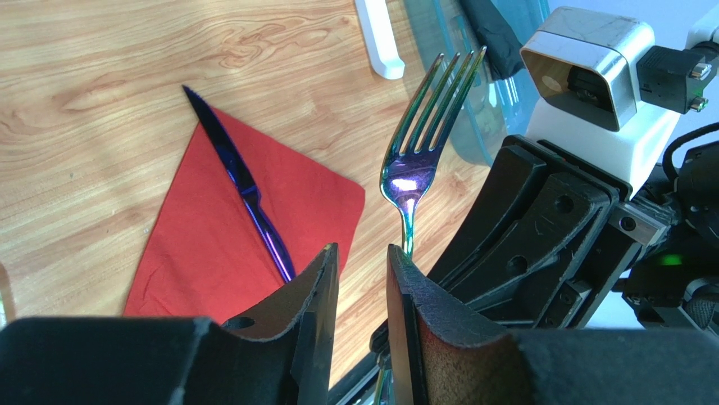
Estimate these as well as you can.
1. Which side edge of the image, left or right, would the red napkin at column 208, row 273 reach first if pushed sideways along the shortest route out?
Left.
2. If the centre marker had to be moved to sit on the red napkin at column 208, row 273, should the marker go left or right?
Left.
